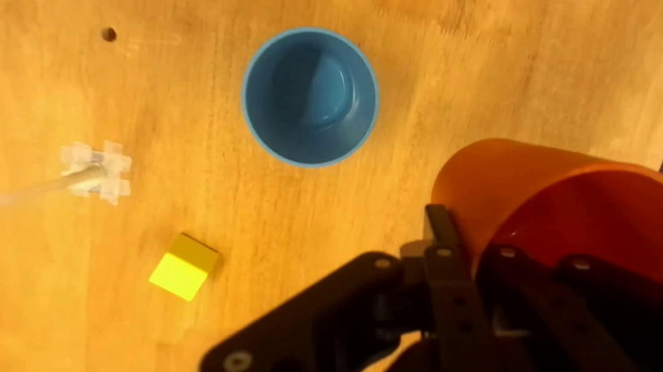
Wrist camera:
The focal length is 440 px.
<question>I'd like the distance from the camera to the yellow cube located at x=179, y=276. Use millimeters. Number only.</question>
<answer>328</answer>
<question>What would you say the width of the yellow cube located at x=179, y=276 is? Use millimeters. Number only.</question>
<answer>34</answer>
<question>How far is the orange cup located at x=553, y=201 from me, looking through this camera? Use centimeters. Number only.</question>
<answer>20.2</answer>
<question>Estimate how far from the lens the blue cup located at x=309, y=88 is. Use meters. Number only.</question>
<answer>0.322</answer>
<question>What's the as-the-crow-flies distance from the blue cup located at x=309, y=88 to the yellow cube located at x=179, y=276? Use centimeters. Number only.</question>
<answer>17.1</answer>
